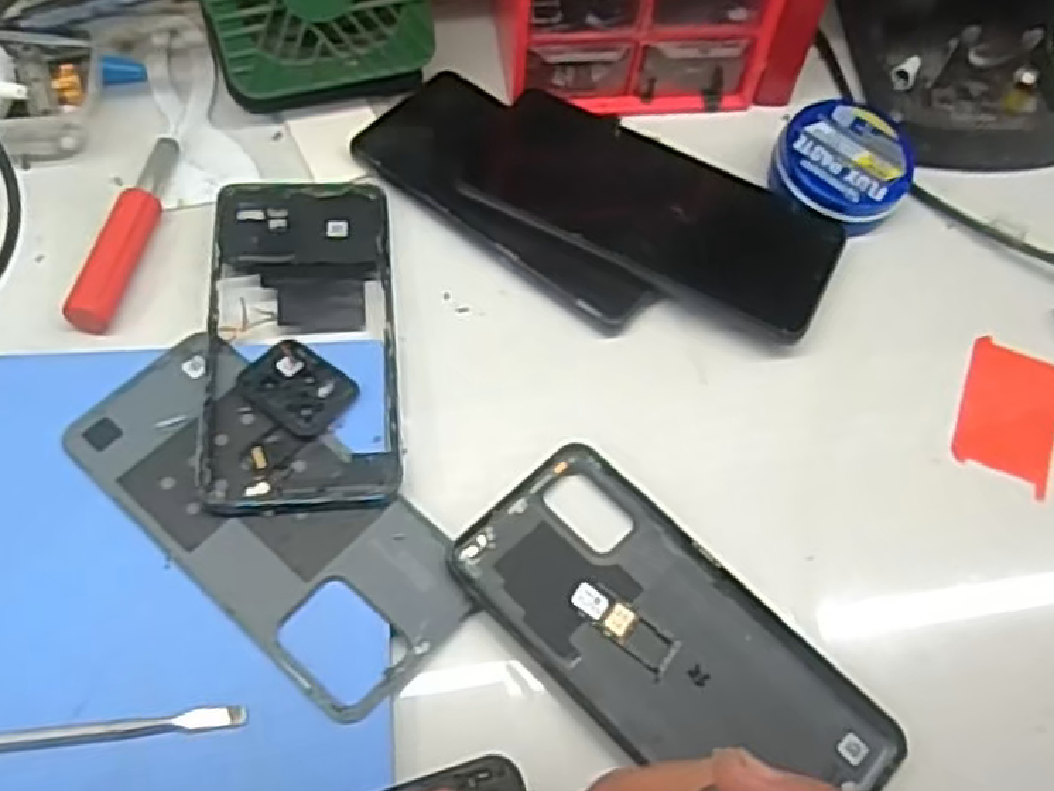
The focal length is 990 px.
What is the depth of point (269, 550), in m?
0.362
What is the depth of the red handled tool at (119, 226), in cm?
43.1
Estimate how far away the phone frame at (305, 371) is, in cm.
40.7
